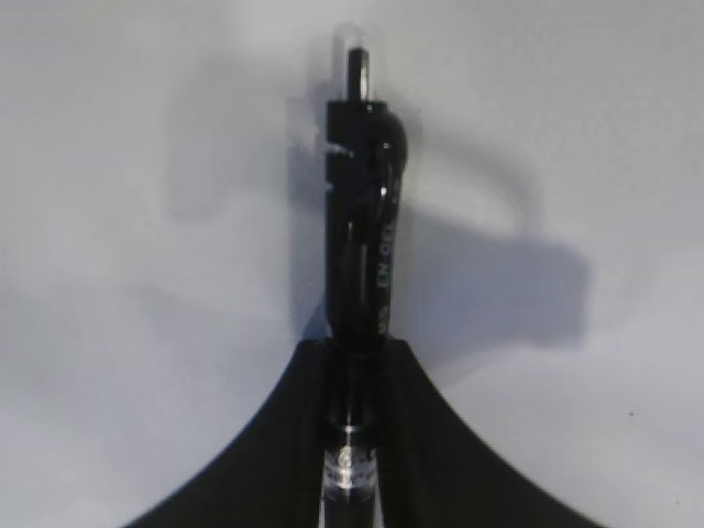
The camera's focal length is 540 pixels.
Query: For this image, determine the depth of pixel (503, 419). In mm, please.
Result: 124 mm
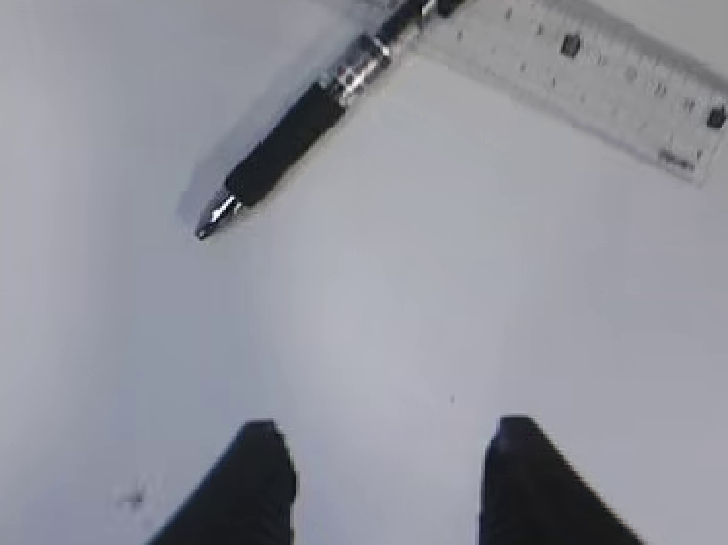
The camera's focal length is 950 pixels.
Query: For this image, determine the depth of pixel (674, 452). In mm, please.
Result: 296 mm
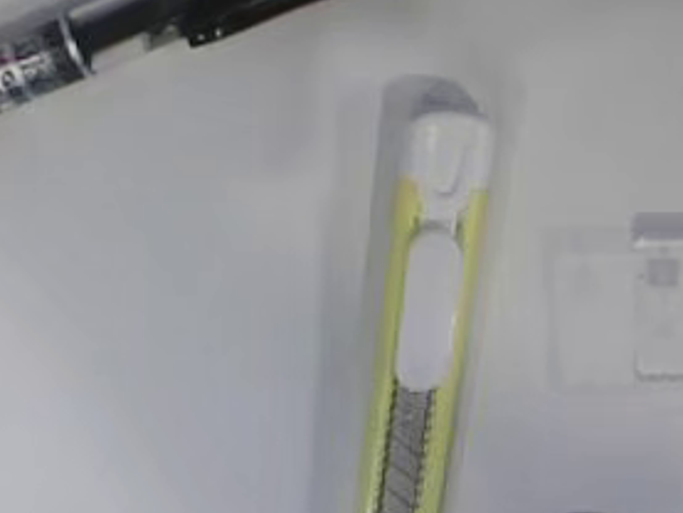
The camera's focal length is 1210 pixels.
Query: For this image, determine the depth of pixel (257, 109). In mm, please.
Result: 213 mm
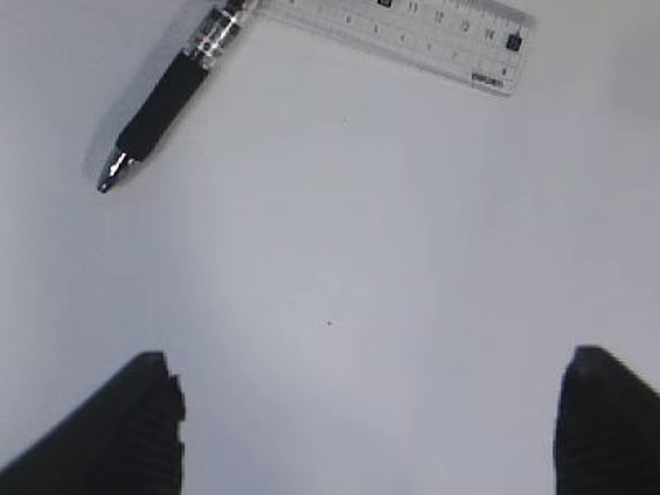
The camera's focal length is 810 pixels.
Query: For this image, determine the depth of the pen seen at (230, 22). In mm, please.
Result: 263 mm
